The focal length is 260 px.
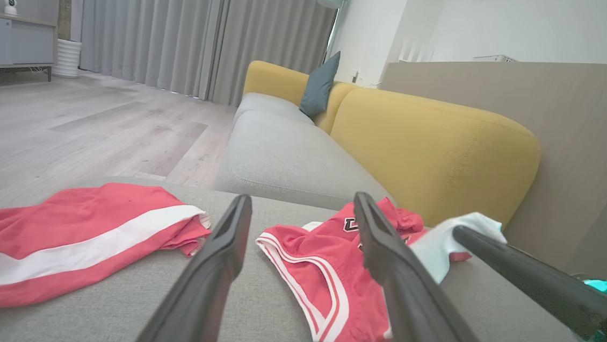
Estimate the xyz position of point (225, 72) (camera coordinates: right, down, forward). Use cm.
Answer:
(-104.2, -132.5, 353.4)

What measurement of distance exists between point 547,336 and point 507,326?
0.070 metres

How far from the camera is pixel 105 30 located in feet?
10.269

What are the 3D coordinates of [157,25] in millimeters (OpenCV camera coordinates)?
(-1805, -1809, 3208)

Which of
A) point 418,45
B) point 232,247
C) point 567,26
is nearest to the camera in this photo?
point 232,247

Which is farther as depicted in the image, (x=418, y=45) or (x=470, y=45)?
(x=418, y=45)

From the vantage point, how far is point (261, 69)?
281.8cm

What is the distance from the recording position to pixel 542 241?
733mm

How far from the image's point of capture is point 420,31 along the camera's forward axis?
185.5 cm

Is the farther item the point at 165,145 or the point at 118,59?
the point at 118,59

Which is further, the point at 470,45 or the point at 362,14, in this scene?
the point at 362,14

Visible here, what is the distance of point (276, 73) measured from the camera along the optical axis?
2.822m

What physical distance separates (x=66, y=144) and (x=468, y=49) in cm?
224.8

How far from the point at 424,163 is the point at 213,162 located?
3.998ft

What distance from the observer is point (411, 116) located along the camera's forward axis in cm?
96.0

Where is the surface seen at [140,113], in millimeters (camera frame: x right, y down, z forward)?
(-1344, -477, 2134)

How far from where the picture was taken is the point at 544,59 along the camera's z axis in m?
1.083

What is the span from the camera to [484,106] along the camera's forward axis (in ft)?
3.396

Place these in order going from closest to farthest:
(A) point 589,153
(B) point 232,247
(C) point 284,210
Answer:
(B) point 232,247
(C) point 284,210
(A) point 589,153

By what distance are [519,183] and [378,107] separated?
2.108 feet

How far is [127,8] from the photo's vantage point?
309.7 centimetres

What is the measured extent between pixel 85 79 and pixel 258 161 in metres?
3.085

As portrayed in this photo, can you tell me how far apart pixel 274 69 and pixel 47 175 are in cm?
225.3
